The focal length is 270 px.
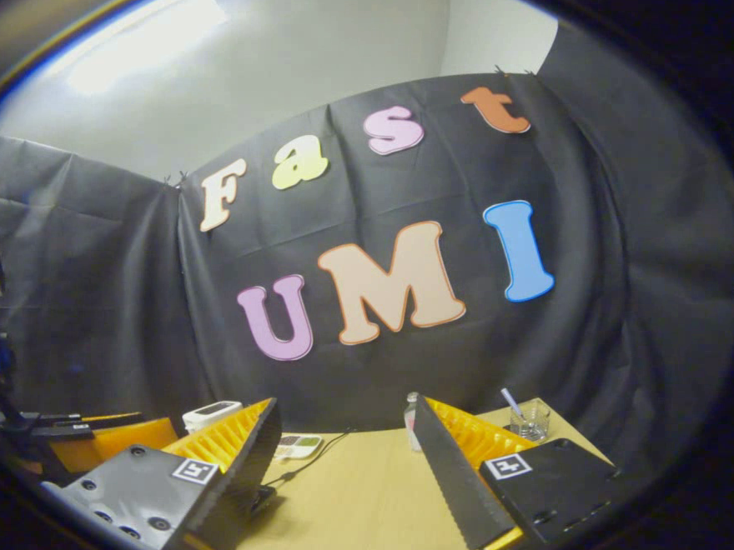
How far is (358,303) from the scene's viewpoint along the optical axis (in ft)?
2.52

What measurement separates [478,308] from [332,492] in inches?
25.23

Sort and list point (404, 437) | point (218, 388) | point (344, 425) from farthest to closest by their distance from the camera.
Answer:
point (218, 388)
point (344, 425)
point (404, 437)

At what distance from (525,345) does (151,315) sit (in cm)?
122.7

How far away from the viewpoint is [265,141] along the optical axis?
93.3 centimetres

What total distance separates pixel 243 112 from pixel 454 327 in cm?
131.5

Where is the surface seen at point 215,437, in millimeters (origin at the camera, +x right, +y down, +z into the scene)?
(-65, 80, 83)

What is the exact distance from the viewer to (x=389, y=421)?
71.9cm

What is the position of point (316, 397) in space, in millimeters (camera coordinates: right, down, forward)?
(-158, 447, 776)

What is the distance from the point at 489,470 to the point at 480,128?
0.99 m

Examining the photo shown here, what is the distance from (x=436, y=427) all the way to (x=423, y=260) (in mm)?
657

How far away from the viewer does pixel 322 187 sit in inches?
32.94

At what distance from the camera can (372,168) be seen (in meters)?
0.80

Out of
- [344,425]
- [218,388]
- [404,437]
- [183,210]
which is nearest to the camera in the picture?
[404,437]

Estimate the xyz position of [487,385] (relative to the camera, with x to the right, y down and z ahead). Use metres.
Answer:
(0.362, 0.359, 0.673)

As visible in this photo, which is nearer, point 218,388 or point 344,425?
point 344,425

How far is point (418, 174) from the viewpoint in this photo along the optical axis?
76.5cm

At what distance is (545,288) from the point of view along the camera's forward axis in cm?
64.8

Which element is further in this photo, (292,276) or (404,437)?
(292,276)

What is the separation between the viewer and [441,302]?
0.71 metres

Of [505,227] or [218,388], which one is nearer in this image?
[505,227]

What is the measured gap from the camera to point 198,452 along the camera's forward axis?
2.65 inches

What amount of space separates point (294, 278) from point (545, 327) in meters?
0.79
